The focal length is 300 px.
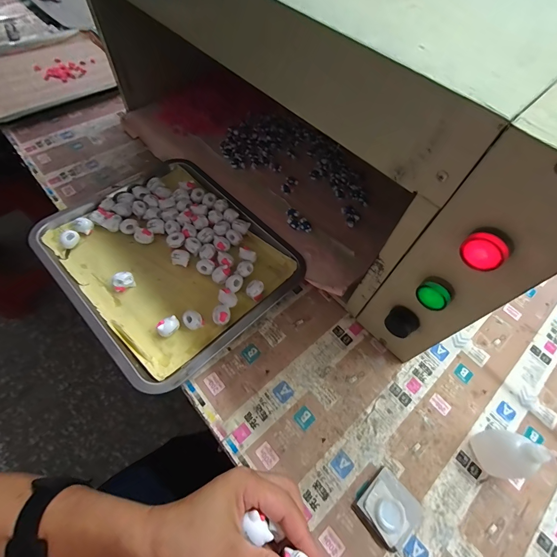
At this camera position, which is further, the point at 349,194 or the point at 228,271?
the point at 349,194

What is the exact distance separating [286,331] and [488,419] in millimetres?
259

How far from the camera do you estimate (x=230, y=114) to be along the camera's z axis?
0.644 meters

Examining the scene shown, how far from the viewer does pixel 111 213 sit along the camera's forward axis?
0.449m

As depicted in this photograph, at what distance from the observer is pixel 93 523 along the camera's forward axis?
0.238 meters

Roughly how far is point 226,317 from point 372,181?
0.337 metres

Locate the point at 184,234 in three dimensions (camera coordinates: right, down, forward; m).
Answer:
(-0.136, -0.063, 0.438)

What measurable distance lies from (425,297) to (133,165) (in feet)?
1.687

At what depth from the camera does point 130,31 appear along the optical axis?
501 millimetres

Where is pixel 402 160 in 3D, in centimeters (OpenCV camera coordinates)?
(9.3, -8.8, 22.8)

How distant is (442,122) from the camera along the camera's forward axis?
0.194 meters

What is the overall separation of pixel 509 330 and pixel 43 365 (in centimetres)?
127.2

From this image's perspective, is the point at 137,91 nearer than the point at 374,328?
No

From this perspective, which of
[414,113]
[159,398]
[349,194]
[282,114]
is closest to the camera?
[414,113]

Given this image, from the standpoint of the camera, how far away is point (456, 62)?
7.78 inches

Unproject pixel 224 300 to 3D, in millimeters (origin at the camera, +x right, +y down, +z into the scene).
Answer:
(-69, 28, 387)

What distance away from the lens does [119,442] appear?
930 millimetres

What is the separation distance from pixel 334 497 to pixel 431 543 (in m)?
0.100

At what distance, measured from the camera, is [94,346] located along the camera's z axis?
1.050m

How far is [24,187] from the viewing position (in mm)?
839

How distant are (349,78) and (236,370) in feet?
1.019

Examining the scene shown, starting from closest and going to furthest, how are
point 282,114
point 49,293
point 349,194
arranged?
point 349,194
point 282,114
point 49,293

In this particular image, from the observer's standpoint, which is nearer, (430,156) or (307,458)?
(430,156)
